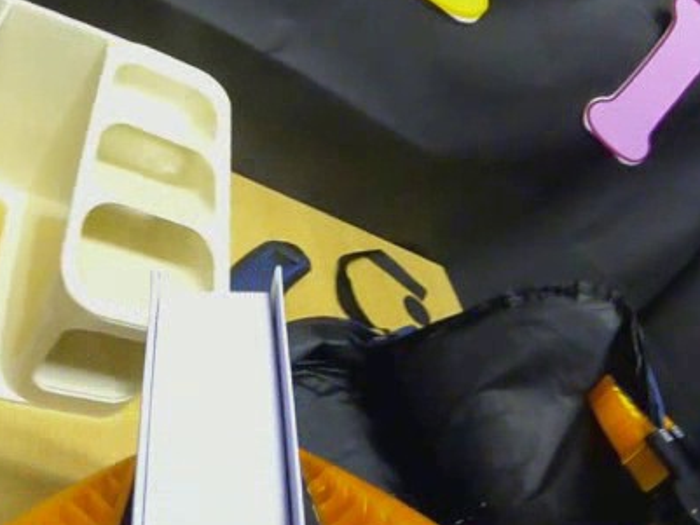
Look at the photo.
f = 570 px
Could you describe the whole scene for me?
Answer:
A cream-coloured plastic organizer with several compartments sits on a tan surface at the left, with a dark blue object and a thin black strap nearby. Black fabric covers much of the rest of the view, with a pink bone-shaped item at the upper right and an orange object lying on the fabric at the lower right. A white, channel-like piece sits between orange gripper fingers at the bottom.
Need to know if the schoolbag near x=508, y=421 is further from the camera than point x=472, y=7.
Answer:
nope
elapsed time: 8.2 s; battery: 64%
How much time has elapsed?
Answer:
8.2 seconds have elapsed.
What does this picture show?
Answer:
It shows a close view of a white channel-like piece between orange gripper fingers, with a cream compartment organizer, black fabric and a few colourful items around it.
From this vantage point, how far off is point x=508, y=119? Use centimetres.
Answer:
Approximately 66.6 cm.
